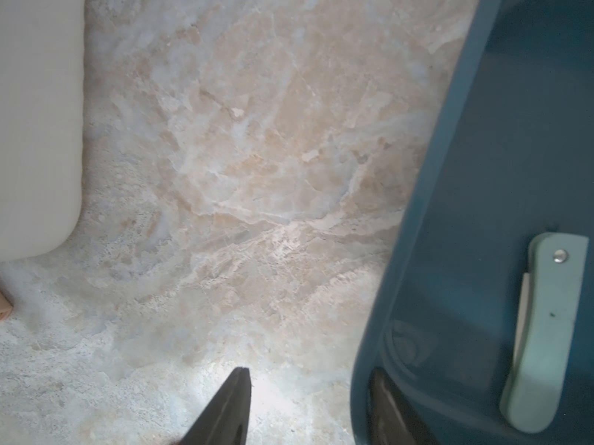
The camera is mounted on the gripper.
Prompt: Is the gap between the camera and the spot at pixel 500,122 smaller than 20cm?
Response: yes

Prompt: Straight-line distance, the spot at pixel 536,162 to the spot at pixel 593,373 in centimeters? Use a full sentence.
Response: From the spot at pixel 536,162 to the spot at pixel 593,373 it is 10.6cm.

Prompt: Let me know the depth of the spot at pixel 593,373. In centimeters, please. Use a full sentence.
Response: From the lens, the spot at pixel 593,373 is about 12.0cm away.

Prompt: If I'm looking through this camera, how far away is the spot at pixel 536,162 in centimeters? Use a full sentence.
Response: The camera sees the spot at pixel 536,162 at a depth of 12.6cm.

Prompt: Assess if the spot at pixel 28,357 is at a larger distance from the camera than the spot at pixel 459,370.
Response: yes

